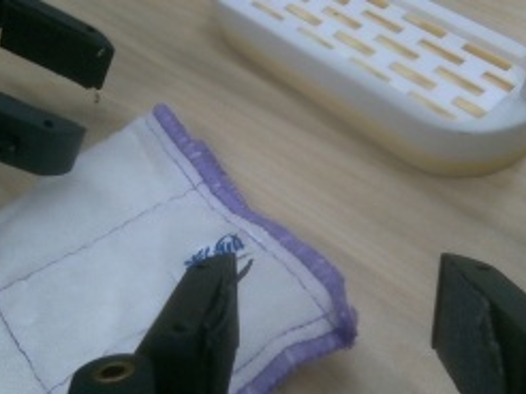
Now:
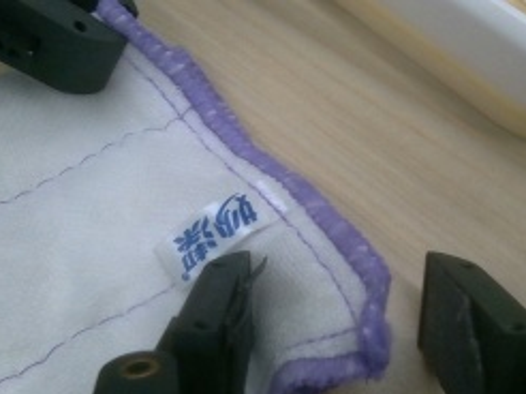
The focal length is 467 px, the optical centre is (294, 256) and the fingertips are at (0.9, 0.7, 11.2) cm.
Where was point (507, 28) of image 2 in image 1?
[400, 100]
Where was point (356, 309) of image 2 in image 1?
[321, 302]
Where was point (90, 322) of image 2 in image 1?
[131, 332]
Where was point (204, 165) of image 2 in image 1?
[209, 219]
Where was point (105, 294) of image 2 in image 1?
[142, 312]
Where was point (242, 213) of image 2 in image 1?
[234, 244]
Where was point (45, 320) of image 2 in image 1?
[102, 332]
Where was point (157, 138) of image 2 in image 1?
[177, 204]
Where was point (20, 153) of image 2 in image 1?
[80, 219]
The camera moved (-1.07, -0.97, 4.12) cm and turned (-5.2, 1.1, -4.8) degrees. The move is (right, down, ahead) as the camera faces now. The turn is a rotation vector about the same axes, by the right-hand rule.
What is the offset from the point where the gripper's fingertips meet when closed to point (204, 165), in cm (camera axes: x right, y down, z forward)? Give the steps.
Same point in image 1: (209, 219)
Lens distortion: small
Corrected for the turn = (209, 219) rotated by (5.2, -1.1, 4.8) degrees = (204, 168)
Parallax in y = 168 - 165 = 3 px, too small to triangulate
Depth ~ 10.7 cm
Right of the camera = (x - centre x) * depth / focal length = (204 - 294) * 10.7 / 467 = -2.1 cm
Down from the camera = (y - centre y) * depth / focal length = (165 - 256) * 10.7 / 467 = -2.1 cm
From the fingertips = (right, down, depth) - fingertips = (-2.1, -2.1, 10.7) - (0.9, 0.7, 11.2) = (-3.0, -2.8, -0.5) cm
Would closing now pinch that exact spot? no
